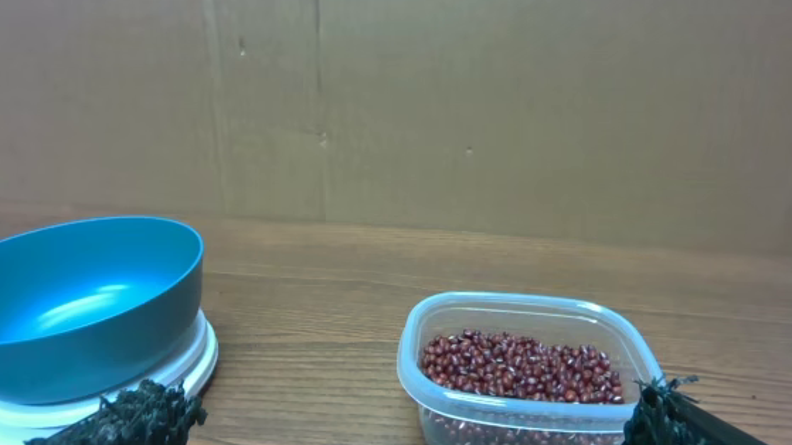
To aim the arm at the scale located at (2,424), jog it ten inches to the left and six inches down.
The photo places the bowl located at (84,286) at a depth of fifteen inches.
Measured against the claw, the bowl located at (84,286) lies left.
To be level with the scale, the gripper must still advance five inches.
